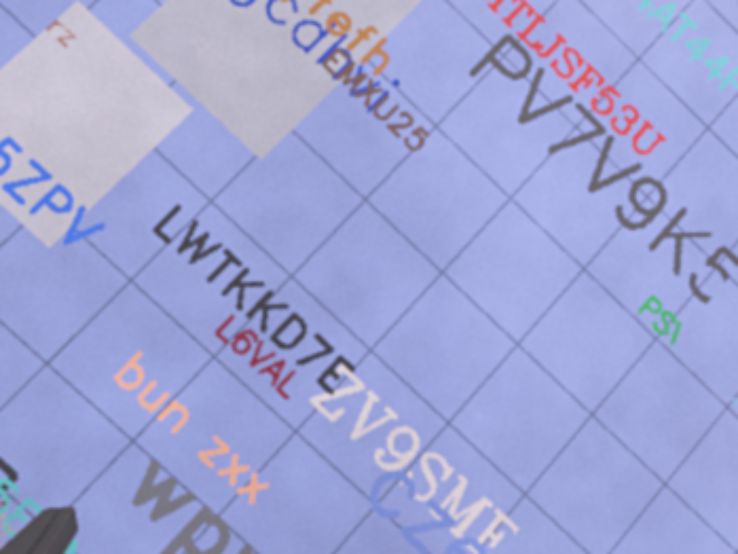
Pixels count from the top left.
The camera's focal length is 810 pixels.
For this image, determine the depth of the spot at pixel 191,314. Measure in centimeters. 25.2 centimeters
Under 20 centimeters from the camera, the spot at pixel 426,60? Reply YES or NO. NO
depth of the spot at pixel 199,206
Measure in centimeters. 25.5 centimeters
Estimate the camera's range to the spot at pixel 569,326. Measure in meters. 0.264 meters
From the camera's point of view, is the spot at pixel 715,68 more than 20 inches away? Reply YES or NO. NO
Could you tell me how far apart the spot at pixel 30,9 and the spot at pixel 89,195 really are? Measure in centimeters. 6.0 centimeters
